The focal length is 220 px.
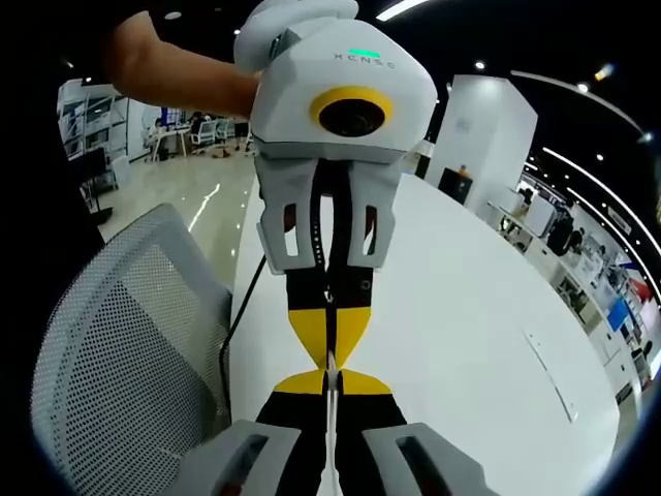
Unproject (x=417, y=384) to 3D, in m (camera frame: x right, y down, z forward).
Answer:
(0.112, 0.155, 0.237)

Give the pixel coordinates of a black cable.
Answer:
[240,311]

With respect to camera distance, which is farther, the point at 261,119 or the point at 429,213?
the point at 429,213

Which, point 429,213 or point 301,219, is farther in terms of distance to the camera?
point 429,213

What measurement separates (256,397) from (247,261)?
232 mm

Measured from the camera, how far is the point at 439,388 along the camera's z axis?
0.235 metres

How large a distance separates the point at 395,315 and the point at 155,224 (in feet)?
1.171

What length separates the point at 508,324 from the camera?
361mm

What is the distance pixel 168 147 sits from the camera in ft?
11.440

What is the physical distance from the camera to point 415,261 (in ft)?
1.562

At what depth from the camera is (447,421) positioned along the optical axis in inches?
7.65

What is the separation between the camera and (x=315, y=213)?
0.124 m

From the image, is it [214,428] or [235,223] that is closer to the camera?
[214,428]

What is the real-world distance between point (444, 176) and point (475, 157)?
19.90 inches

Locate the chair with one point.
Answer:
(114,350)

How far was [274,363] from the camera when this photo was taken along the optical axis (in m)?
0.230

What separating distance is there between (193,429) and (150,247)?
19.9 centimetres

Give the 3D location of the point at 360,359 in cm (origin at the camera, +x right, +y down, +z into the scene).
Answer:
(3.8, 11.9, 25.9)

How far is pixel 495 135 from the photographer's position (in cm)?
165.3
